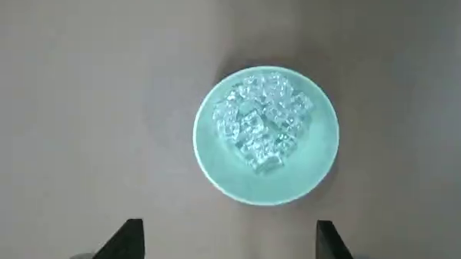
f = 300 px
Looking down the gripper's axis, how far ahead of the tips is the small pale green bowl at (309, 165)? approx. 14.9 centimetres
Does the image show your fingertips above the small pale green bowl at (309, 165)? no
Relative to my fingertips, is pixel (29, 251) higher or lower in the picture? lower
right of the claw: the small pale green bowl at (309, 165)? yes
